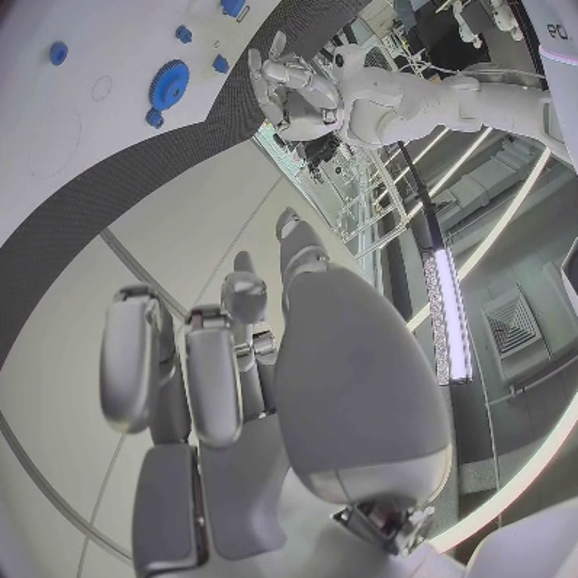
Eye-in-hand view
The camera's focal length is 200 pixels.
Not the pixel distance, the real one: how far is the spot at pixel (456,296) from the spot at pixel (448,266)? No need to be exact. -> The actual distance between the spot at pixel (456,296) and the spot at pixel (448,266) is close to 90 millimeters.
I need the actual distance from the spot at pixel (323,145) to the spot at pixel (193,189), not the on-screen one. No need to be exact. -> The distance separating the spot at pixel (323,145) and the spot at pixel (193,189) is roughly 1434 millimeters.
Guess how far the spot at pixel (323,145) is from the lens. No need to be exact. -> The z-distance from the camera to the spot at pixel (323,145) is 1816 millimeters.
